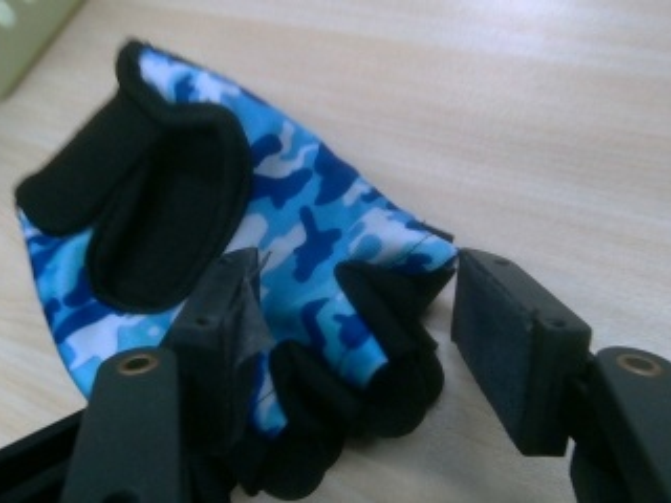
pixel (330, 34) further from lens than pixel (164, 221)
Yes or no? Yes
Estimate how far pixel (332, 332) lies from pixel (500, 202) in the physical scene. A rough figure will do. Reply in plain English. Approximately 7 centimetres.
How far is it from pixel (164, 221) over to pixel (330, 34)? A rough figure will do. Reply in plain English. Straight line: 11 centimetres.
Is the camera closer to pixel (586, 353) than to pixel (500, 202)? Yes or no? Yes
